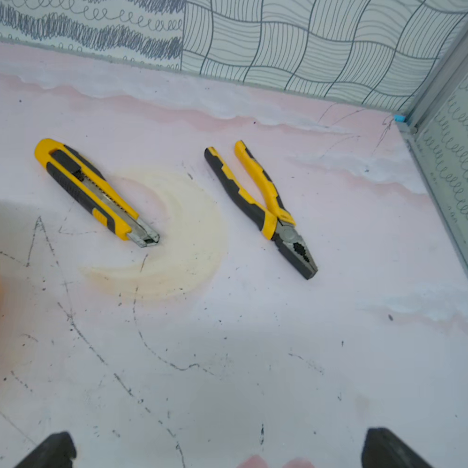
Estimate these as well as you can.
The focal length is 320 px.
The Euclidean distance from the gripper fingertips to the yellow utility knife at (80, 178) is 28 cm.
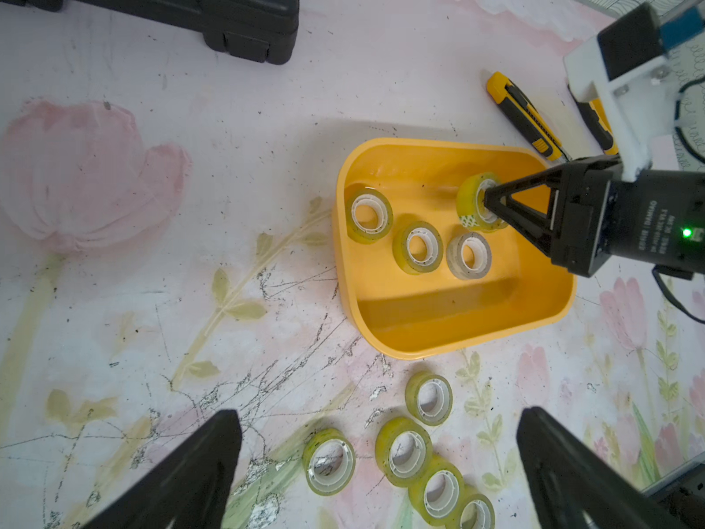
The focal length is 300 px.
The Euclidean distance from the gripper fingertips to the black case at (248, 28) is 28 cm.
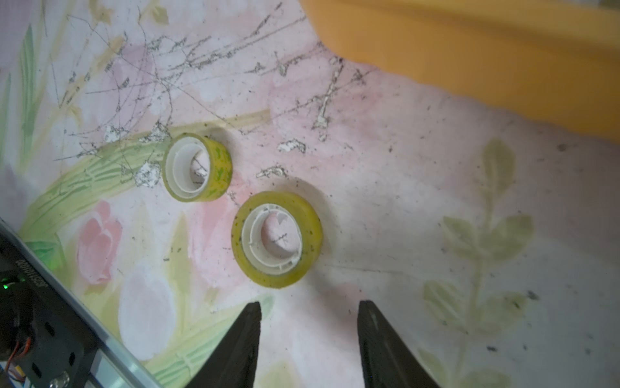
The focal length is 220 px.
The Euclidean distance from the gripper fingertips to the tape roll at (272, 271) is 3 cm.
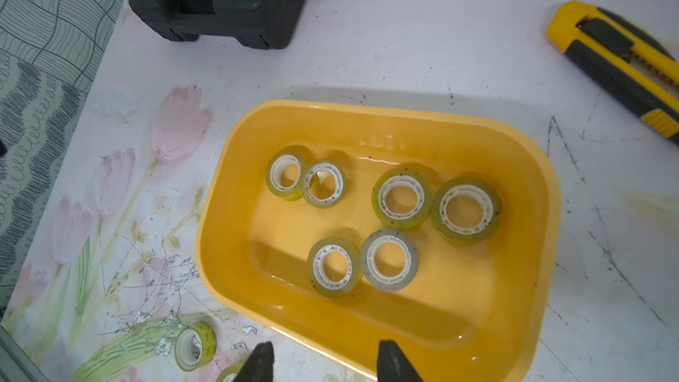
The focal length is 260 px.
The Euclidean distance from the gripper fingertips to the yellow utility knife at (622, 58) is 28 cm.
